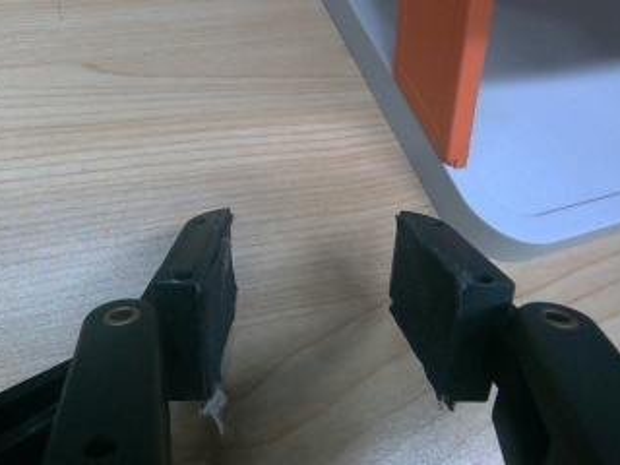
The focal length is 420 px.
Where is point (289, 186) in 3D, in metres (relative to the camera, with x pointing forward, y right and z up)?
(0.127, -0.006, 0.014)

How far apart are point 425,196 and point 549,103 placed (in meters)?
0.07

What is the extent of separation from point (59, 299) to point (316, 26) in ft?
0.44

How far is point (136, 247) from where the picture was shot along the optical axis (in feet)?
0.35

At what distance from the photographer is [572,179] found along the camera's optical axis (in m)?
0.14

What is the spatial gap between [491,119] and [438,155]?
35 mm

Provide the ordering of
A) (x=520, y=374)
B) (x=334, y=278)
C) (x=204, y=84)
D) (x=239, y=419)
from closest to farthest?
1. (x=520, y=374)
2. (x=239, y=419)
3. (x=334, y=278)
4. (x=204, y=84)

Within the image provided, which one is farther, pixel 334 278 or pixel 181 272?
pixel 334 278

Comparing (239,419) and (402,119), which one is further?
(402,119)

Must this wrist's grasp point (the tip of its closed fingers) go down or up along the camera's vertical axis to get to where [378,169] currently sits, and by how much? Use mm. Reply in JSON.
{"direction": "up", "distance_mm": 28}

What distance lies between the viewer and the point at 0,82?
0.12 metres

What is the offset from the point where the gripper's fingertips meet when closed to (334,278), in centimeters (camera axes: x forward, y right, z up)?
(0.3, 0.6, -0.5)

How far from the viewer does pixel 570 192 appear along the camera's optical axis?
14.2 cm

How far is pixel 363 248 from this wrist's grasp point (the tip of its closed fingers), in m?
0.02

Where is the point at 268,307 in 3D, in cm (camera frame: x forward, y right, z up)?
(10.9, -1.1, -1.9)

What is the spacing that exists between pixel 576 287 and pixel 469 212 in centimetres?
4.2

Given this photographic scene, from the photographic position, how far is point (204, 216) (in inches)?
3.61

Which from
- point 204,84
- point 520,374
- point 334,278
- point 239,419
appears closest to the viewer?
point 520,374

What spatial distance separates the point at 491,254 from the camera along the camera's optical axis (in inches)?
5.15

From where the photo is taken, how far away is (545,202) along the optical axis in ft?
0.45

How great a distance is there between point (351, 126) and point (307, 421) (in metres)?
0.09

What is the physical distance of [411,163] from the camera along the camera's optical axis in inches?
5.57

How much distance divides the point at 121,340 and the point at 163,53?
11.3 cm

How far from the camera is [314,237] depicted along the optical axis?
0.399ft

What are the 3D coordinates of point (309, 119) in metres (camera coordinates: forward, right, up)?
(0.141, -0.001, 0.038)

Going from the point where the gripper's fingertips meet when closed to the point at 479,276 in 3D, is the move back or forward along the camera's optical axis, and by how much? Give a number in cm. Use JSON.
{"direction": "back", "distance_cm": 4.0}

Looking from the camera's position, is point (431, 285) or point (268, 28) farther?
point (268, 28)
